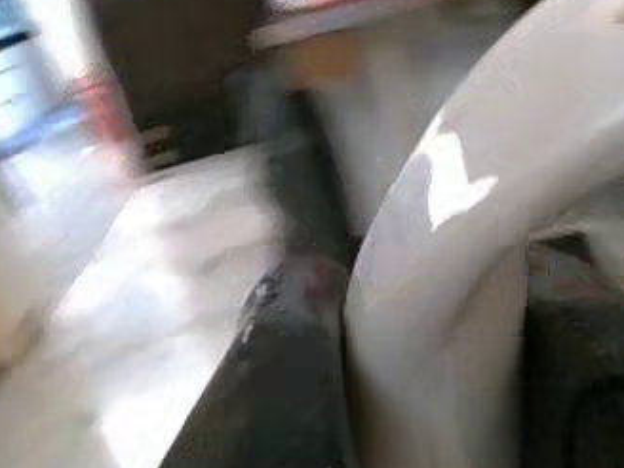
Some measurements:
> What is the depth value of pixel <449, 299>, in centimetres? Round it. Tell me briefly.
The depth of pixel <449, 299> is 7cm.
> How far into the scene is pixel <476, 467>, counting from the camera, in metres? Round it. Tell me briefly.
The range from the camera to pixel <476, 467> is 0.08m.
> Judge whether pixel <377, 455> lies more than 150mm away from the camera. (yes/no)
No
